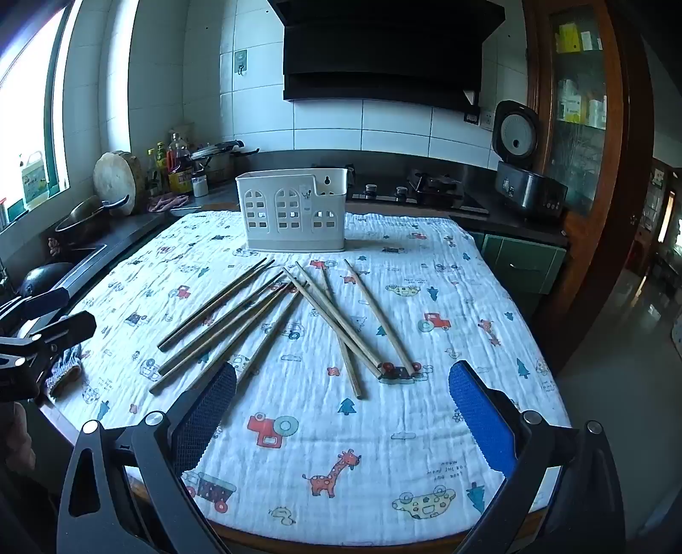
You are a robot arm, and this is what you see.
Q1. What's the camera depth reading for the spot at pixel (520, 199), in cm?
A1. 78 cm from the camera.

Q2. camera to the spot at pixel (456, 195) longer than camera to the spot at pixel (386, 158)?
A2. No.

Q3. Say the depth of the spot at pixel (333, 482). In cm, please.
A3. Close to 17 cm.

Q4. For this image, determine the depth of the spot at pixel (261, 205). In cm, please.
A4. Looks like 43 cm.

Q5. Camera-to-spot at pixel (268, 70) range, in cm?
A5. The spot at pixel (268, 70) sits about 91 cm away.

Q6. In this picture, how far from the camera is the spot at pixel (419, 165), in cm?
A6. The depth is 112 cm.

